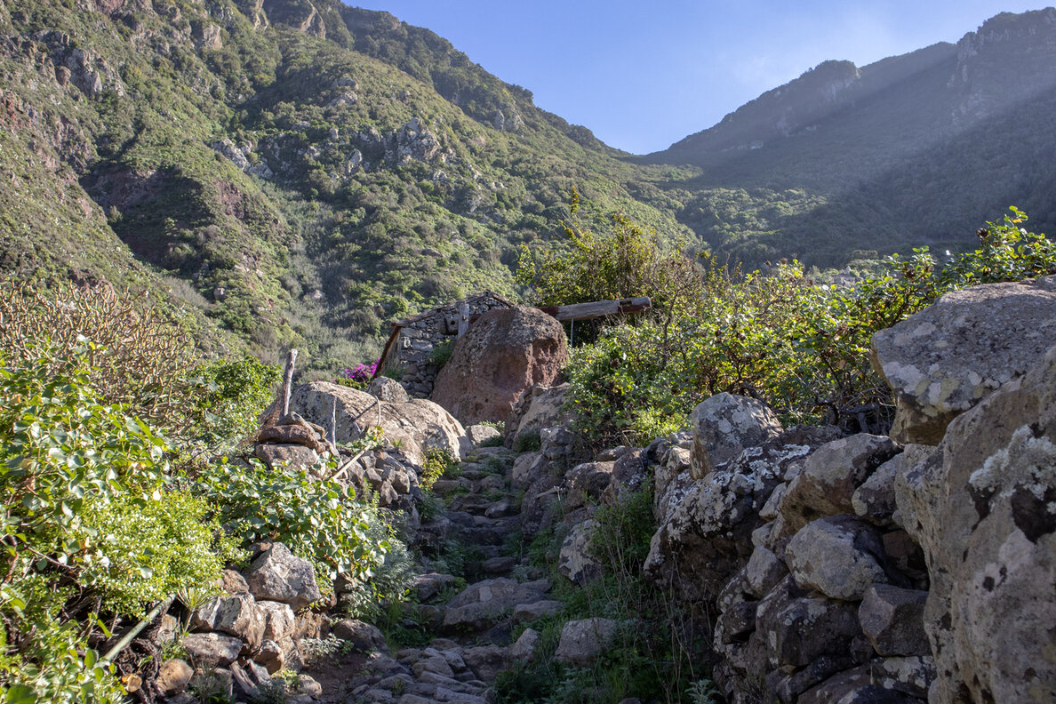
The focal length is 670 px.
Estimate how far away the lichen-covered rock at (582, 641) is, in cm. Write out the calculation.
Edges: (555, 658), (617, 623)
Physical size ≈ 41.9 cm
Apparent size = √((617 − 555)² + (658 − 623)²) = 71 px
Depth = focal length × physical size ÷ apparent size = 670 × 41.9 ÷ 71 = 395.4 cm
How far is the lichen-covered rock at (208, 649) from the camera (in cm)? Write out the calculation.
Edges: (180, 642), (241, 648)
Physical size ≈ 30.6 cm
Apparent size = √((241 − 180)² + (648 − 642)²) = 61 px
Depth = focal length × physical size ÷ apparent size = 670 × 30.6 ÷ 61 = 336.1 cm
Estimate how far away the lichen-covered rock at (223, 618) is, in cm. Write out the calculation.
Edges: (190, 621), (265, 621)
Physical size ≈ 39.4 cm
Apparent size = 265 − 190 = 75 px
Depth = focal length × physical size ÷ apparent size = 670 × 39.4 ÷ 75 = 352.0 cm
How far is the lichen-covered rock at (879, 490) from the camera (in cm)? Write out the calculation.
Edges: (896, 455), (888, 526)
Physical size ≈ 30.9 cm
Apparent size = √((896 − 888)² + (526 − 455)²) = 71 px
Depth = focal length × physical size ÷ apparent size = 670 × 30.9 ÷ 71 = 291.6 cm
